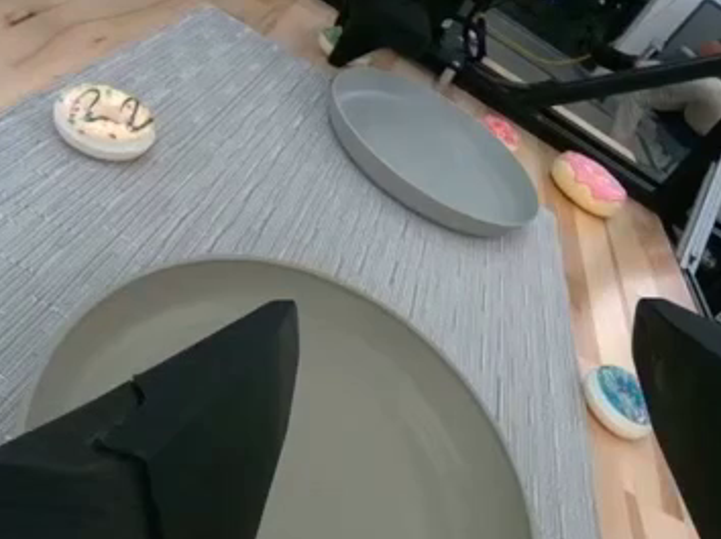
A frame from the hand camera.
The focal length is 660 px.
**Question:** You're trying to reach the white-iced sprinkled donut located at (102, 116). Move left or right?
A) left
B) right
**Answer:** A

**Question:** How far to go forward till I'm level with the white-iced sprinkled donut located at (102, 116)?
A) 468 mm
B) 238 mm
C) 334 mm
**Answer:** B

